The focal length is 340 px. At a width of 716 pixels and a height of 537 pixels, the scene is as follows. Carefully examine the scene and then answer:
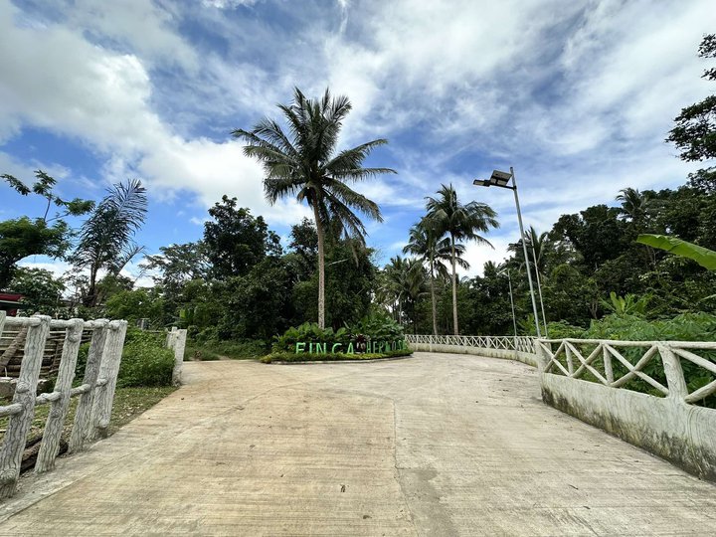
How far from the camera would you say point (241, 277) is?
63.8 feet

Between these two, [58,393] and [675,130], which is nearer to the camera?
[58,393]

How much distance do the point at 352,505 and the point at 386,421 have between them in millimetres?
2370

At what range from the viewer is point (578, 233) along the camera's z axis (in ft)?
116

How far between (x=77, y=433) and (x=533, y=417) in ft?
19.7

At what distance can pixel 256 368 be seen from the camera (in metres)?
11.4

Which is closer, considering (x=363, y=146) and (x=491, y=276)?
(x=363, y=146)

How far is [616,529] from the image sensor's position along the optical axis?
7.64ft

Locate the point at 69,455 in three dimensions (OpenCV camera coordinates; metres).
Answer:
(-2.88, 1.87, 3.38)

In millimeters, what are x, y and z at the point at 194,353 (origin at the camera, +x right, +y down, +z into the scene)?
(-8337, 4333, 17281)

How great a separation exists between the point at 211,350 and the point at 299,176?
35.5 feet

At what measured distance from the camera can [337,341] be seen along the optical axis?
49.8 ft

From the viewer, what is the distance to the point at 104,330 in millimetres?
3770

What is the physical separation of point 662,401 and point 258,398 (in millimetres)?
5743

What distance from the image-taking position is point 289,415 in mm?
5055

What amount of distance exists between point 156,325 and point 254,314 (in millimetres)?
9532

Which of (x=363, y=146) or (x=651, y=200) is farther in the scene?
(x=651, y=200)

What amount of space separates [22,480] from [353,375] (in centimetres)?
742

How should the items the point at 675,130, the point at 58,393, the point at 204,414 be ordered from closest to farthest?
the point at 58,393 → the point at 204,414 → the point at 675,130

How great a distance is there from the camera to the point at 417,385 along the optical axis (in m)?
8.09

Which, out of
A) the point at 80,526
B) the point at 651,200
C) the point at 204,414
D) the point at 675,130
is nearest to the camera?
the point at 80,526

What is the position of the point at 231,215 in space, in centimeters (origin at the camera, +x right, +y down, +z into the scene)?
(-956, -401, 2558)

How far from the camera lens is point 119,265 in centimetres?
1631
